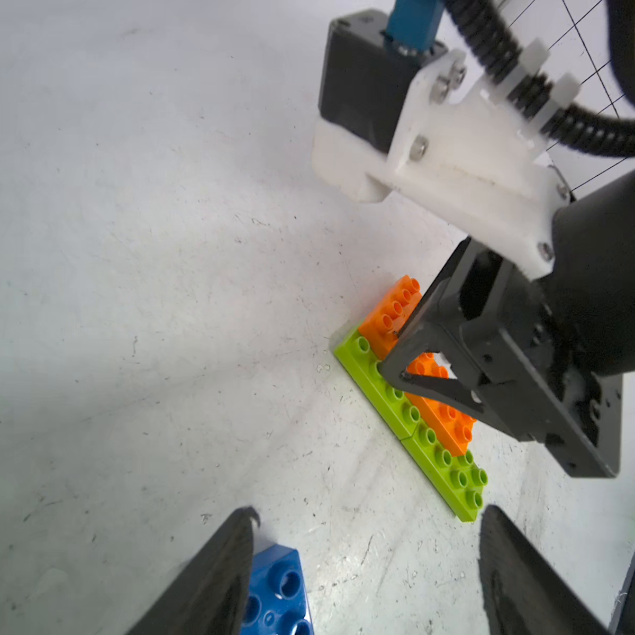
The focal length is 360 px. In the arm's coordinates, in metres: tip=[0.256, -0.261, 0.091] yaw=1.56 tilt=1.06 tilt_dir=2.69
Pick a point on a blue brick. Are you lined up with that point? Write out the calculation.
Blue brick: pixel (277, 614)
Going straight down, the gripper lands at: (242, 511)
Gap right in the picture ≈ 0.009 m
Gap up in the picture ≈ -0.030 m
Picture right, in the arm's axes = (cos(yaw), sin(yaw)) = (cos(1.56), sin(1.56)) = (0.011, 1.000)
Picture up, in the arm's axes = (-sin(yaw), cos(yaw)) = (-1.000, 0.011)
Move = gap right · picture right + gap up · picture up = 0.009 · (0.011, 1.000) + (-0.030) · (-1.000, 0.011) = (0.030, 0.009) m
Target = tip + move = (0.256, -0.261) + (0.030, 0.009) = (0.286, -0.252) m
Distance to move = √(0.030² + 0.009²) = 0.031 m
Lined up (within 0.02 m)? 0.031 ≥ 0.02, so no
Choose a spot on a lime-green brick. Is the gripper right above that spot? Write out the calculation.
Lime-green brick: pixel (354, 353)
Going straight down, the gripper lands at: (242, 511)
Gap right in the picture ≈ 0.048 m
Gap up in the picture ≈ 0.071 m
Picture right, in the arm's axes = (cos(yaw), sin(yaw)) = (cos(1.56), sin(1.56)) = (0.011, 1.000)
Picture up, in the arm's axes = (-sin(yaw), cos(yaw)) = (-1.000, 0.011)
Move = gap right · picture right + gap up · picture up = 0.048 · (0.011, 1.000) + 0.071 · (-1.000, 0.011) = (-0.070, 0.049) m
Target = tip + move = (0.256, -0.261) + (-0.070, 0.049) = (0.186, -0.212) m
Distance to move = √((-0.070)² + 0.049²) = 0.085 m
Lined up (within 0.02 m)? 0.085 ≥ 0.02, so no
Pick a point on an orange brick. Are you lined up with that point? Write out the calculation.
Orange brick: pixel (383, 325)
Going straight down, the gripper lands at: (242, 511)
Gap right in the picture ≈ 0.061 m
Gap up in the picture ≈ 0.087 m
Picture right, in the arm's axes = (cos(yaw), sin(yaw)) = (cos(1.56), sin(1.56)) = (0.011, 1.000)
Picture up, in the arm's axes = (-sin(yaw), cos(yaw)) = (-1.000, 0.011)
Move = gap right · picture right + gap up · picture up = 0.061 · (0.011, 1.000) + 0.087 · (-1.000, 0.011) = (-0.086, 0.062) m
Target = tip + move = (0.256, -0.261) + (-0.086, 0.062) = (0.170, -0.199) m
Distance to move = √((-0.086)² + 0.062²) = 0.106 m
Lined up (within 0.02 m)? 0.106 ≥ 0.02, so no
